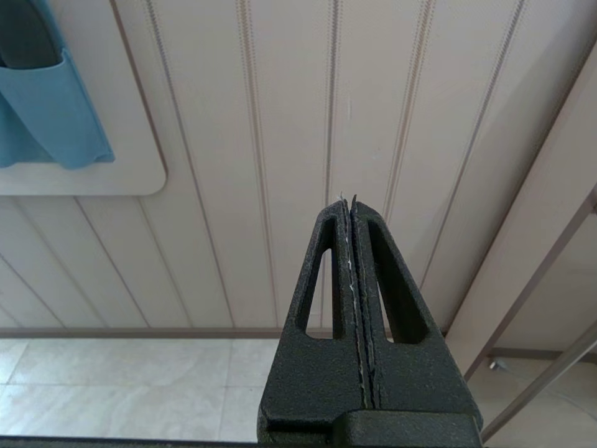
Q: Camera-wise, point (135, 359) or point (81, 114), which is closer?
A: Of point (135, 359) and point (81, 114), the shallower in depth is point (81, 114).
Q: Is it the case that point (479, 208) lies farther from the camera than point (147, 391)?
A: nope
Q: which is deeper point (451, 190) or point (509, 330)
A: Between point (451, 190) and point (509, 330), the greater distance from the camera belongs to point (509, 330).
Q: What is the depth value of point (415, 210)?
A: In camera coordinates, point (415, 210) has a depth of 78.3 centimeters.
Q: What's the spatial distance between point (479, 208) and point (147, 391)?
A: A string stretched from point (479, 208) to point (147, 391) would measure 90.9 centimeters.
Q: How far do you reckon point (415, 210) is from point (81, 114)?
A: The real-world distance between point (415, 210) and point (81, 114) is approximately 58.6 centimeters.
